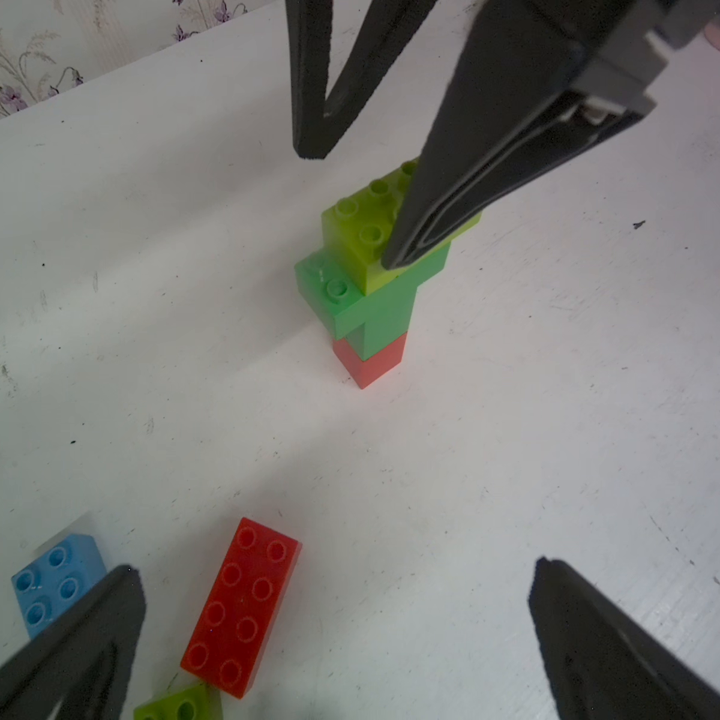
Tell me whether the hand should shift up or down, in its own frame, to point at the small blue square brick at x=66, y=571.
Down.
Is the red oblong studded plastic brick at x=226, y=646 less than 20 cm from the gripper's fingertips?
Yes.
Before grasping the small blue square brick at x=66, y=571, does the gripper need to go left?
Yes.
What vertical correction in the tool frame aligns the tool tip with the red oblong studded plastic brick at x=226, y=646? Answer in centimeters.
10.4 cm down.
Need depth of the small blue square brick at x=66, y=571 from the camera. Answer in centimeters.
19.8 cm.
